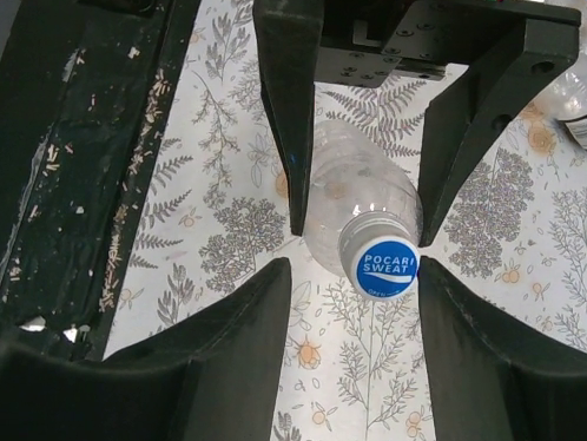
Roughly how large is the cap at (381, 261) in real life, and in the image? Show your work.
True size: about 3.8 cm
Opposite edges: (357, 216), (400, 295)
Apparent size = sqrt((400 - 357)^2 + (295 - 216)^2) = 90 px
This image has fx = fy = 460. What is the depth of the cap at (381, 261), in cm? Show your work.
Depth = focal length * true size / apparent size = 460 * 3.8 / 90 = 19.4 cm
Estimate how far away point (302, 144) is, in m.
0.190
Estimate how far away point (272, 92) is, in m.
0.173
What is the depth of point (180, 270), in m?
0.370
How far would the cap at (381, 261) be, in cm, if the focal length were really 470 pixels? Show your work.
Depth = focal length * true size / apparent size = 470 * 3.8 / 90 = 19.8 cm
